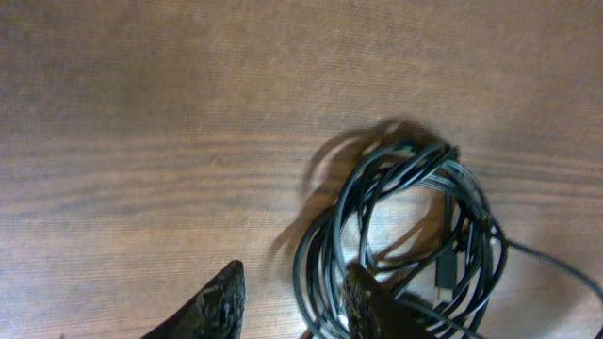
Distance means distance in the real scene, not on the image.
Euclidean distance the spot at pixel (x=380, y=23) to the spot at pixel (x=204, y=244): 15 cm
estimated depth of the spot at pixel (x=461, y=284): 19 cm
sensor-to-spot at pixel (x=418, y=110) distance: 18 cm
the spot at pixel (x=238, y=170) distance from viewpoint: 16 cm
